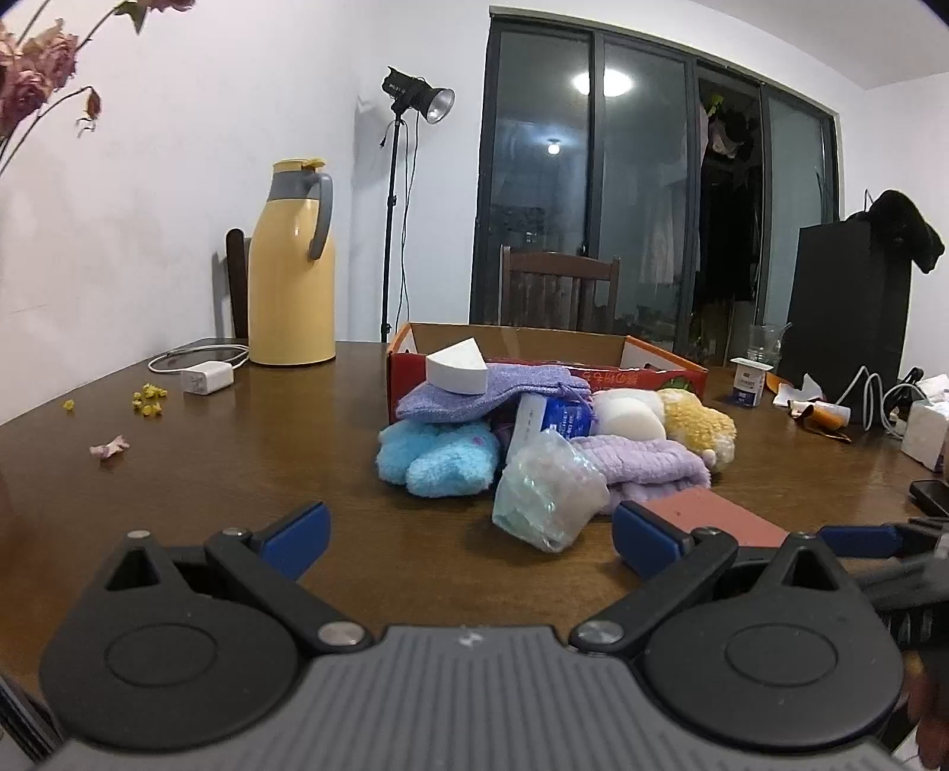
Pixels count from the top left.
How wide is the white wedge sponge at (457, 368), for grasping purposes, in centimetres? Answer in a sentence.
To grasp the white wedge sponge at (457, 368), the gripper must open about 4 centimetres.
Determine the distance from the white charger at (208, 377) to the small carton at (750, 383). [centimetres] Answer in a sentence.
The white charger at (208, 377) and the small carton at (750, 383) sit about 73 centimetres from each other.
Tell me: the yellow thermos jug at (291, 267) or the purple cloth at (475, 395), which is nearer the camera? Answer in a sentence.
Between the yellow thermos jug at (291, 267) and the purple cloth at (475, 395), the one more in the foreground is the purple cloth.
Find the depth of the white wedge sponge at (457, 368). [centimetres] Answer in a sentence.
The camera is separated from the white wedge sponge at (457, 368) by 29 centimetres.
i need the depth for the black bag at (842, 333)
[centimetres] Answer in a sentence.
Along the camera's viewing axis, the black bag at (842, 333) is 53 centimetres out.
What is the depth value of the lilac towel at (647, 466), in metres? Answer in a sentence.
The lilac towel at (647, 466) appears at a camera distance of 0.27 metres.
